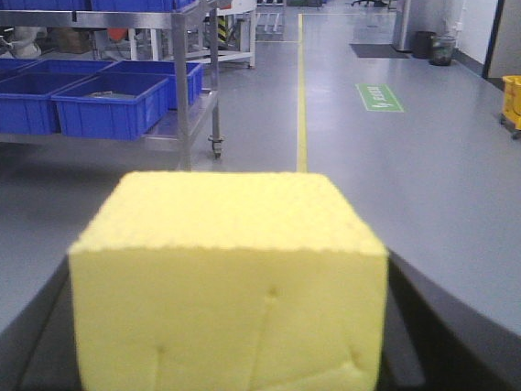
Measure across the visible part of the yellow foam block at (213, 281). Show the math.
Physical span ≈ 5.2 cm
Edge pixels: (70, 281), (387, 281)
Apparent span = 387 - 70 = 317 px
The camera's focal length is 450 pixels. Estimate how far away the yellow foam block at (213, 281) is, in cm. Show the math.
Depth = focal length × physical span / apparent span = 450 × 5.2 / 317 = 7.4 cm
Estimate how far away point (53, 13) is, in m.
1.663
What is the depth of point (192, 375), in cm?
7.6
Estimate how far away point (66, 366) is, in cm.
7.5
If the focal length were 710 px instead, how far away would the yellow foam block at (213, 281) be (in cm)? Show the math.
Depth = focal length × physical span / apparent span = 710 × 5.2 / 317 = 11.6 cm
